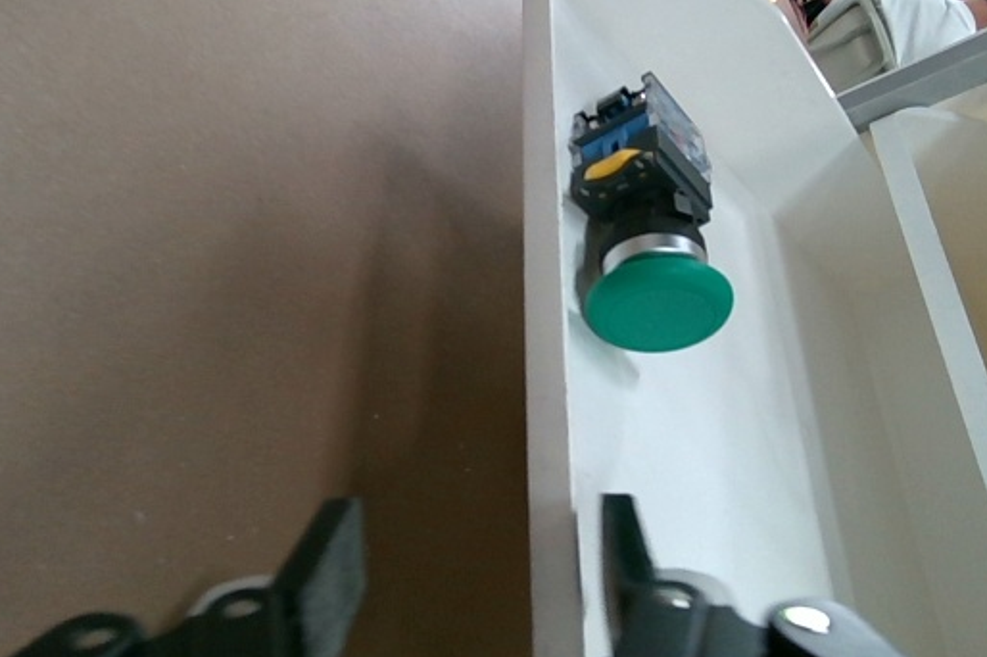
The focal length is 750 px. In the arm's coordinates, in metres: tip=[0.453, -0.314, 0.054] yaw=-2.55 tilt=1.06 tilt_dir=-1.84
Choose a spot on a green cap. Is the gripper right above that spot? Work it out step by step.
Green cap: pixel (661, 302)
Where the gripper would land: (481, 533)
Error right in the picture ≈ 0.031 m
Error up in the picture ≈ 0.057 m
Picture right, in the arm's axes = (cos(yaw), sin(yaw)) = (cos(-2.55), sin(-2.55)) = (-0.830, -0.558)
Picture up, in the arm's axes = (-sin(yaw), cos(yaw)) = (0.558, -0.830)
Move = error right × picture right + error up × picture up = 0.031 × (-0.830, -0.558) + 0.057 × (0.558, -0.830) = (0.006, -0.065) m
New position = tip + move = (0.453, -0.314) + (0.006, -0.065) = (0.459, -0.379) m
Distance to move = √(0.006² + (-0.065)²) = 0.065 m
Lined up (within 0.02 m)? 0.065 ≥ 0.02, so no
